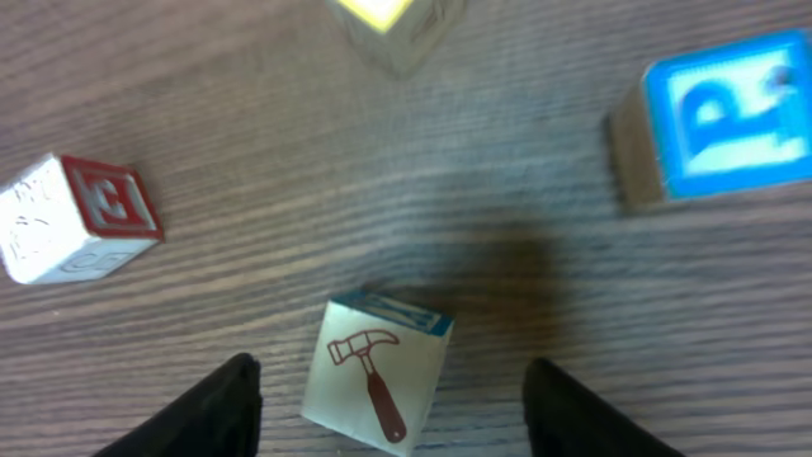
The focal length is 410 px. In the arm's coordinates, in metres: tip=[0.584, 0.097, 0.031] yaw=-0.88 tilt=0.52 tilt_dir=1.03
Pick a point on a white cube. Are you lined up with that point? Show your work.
White cube: at (80, 224)
Spot straight below the gripper: (402, 375)
Error right in the image ≈ -0.099 m
Error up in the image ≈ 0.038 m
Image right, in the arm's axes = (cos(yaw), sin(yaw)) = (cos(-0.88), sin(-0.88)) = (0.637, -0.771)
Image up, in the arm's axes = (-sin(yaw), cos(yaw)) = (0.771, 0.637)
Move = error right * image right + error up * image up = -0.099 * (0.637, -0.771) + 0.038 * (0.771, 0.637) = (-0.034, 0.101) m
Goal = tip + move = (0.584, 0.097) + (-0.034, 0.101) = (0.550, 0.198) m
Length of the move = sqrt((-0.034)^2 + 0.101^2) = 0.107 m
Lined up (within 0.02 m)? 0.107 >= 0.02, so no
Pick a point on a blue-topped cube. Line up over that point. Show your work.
Blue-topped cube: at (712, 122)
Spot straight below the gripper: (402, 375)
Error right in the image ≈ 0.066 m
Error up in the image ≈ 0.057 m
Image right, in the arm's axes = (cos(yaw), sin(yaw)) = (cos(-0.88), sin(-0.88)) = (0.637, -0.771)
Image up, in the arm's axes = (-sin(yaw), cos(yaw)) = (0.771, 0.637)
Move = error right * image right + error up * image up = 0.066 * (0.637, -0.771) + 0.057 * (0.771, 0.637) = (0.086, -0.015) m
Goal = tip + move = (0.584, 0.097) + (0.086, -0.015) = (0.670, 0.082) m
Length of the move = sqrt(0.086^2 + (-0.015)^2) = 0.087 m
Lined up before moving (within 0.02 m)? 0.087 >= 0.02, so no
